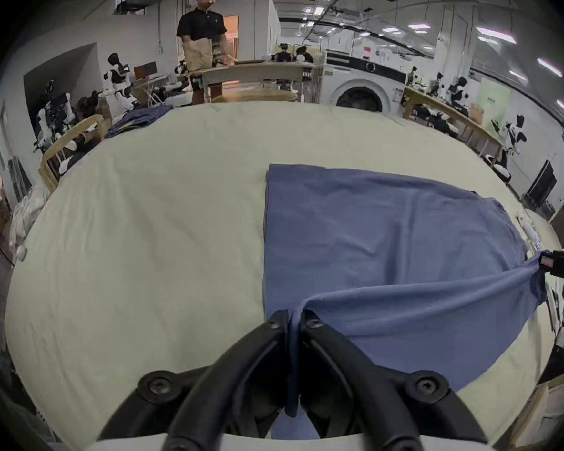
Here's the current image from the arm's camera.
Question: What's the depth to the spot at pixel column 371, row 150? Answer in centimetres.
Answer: It's about 37.7 centimetres away.

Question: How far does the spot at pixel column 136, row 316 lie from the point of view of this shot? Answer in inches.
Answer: It's 5.3 inches away.

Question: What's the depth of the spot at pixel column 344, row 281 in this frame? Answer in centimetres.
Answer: 17.0 centimetres from the camera.

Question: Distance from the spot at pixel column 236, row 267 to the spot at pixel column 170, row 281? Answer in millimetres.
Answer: It's about 74 millimetres.

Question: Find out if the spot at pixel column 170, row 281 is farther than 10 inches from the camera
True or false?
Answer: false

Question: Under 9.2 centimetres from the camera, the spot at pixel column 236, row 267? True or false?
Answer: false

